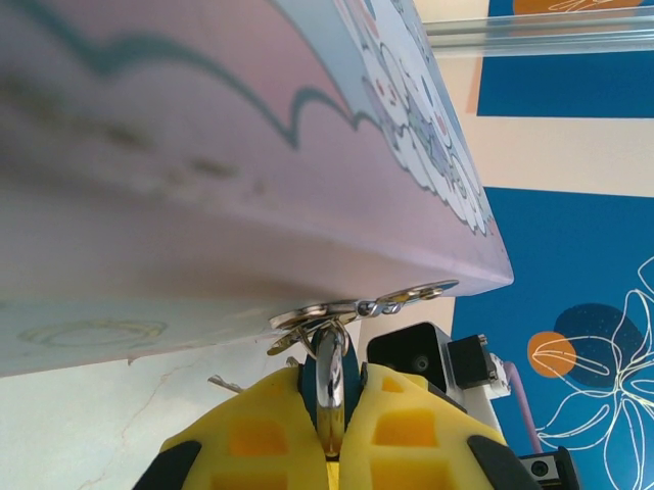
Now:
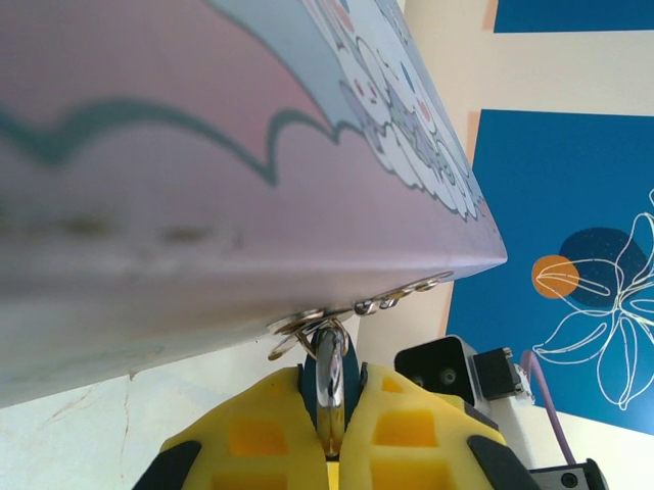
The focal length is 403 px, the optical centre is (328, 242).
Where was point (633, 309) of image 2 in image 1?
[634, 390]
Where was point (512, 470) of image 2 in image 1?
on the gripper
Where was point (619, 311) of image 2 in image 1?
[621, 392]
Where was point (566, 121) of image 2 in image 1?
[551, 199]
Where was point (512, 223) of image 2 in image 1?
[504, 297]
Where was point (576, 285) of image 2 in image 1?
[574, 363]
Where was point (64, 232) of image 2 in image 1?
moved
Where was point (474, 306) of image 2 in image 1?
hidden
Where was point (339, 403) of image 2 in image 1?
on the gripper
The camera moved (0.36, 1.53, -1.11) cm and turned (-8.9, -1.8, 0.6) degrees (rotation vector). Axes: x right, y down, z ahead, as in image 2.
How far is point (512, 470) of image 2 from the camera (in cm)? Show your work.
In image 1: it moves with the camera, so can't triangulate
Estimated depth ~ 5.4 cm
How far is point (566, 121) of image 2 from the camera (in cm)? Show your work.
In image 1: (551, 199)
Lens distortion: small
Corrected for the turn = (551, 199) rotated by (8.9, 1.8, -0.6) degrees = (574, 130)
Disparity in y = 130 - 121 = 9 px, too small to triangulate
Estimated depth ~ 55.2 cm
